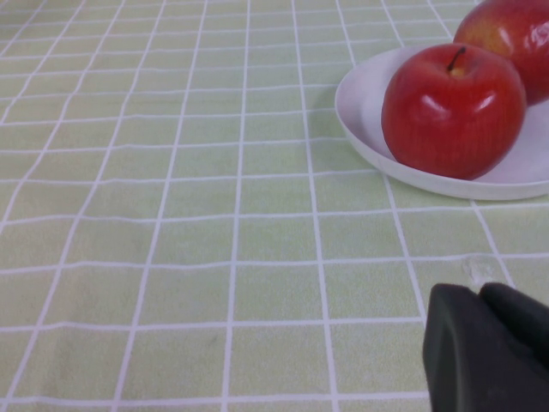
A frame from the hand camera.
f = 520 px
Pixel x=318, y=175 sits 34.6 centimetres from the camera.
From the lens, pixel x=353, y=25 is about 52.2 centimetres away.
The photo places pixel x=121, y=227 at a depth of 31.8 centimetres.
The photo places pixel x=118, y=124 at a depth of 40.8 centimetres.
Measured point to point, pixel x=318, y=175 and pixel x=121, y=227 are 13.1 centimetres apart.
